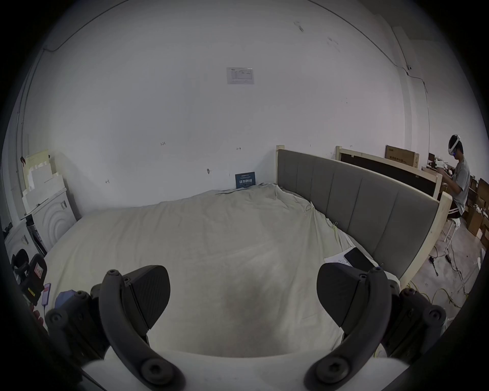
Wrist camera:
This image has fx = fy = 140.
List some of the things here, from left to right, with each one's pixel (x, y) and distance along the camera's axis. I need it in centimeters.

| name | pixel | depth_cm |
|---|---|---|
| dark blue sign | [245, 180] | 128.8 |
| white paper sheet | [339, 258] | 44.7 |
| black smartphone | [355, 256] | 41.6 |

